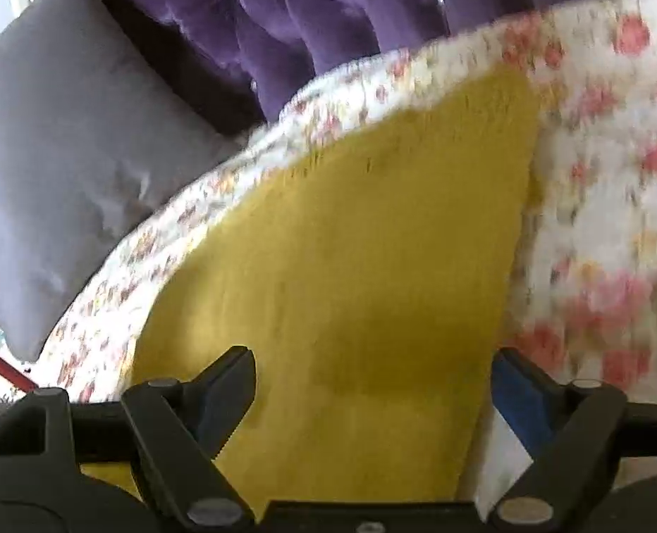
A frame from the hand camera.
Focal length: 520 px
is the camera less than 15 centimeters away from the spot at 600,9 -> No
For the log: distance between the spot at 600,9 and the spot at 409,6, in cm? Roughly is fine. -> Approximately 23 centimeters
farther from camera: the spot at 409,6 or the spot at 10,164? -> The spot at 10,164
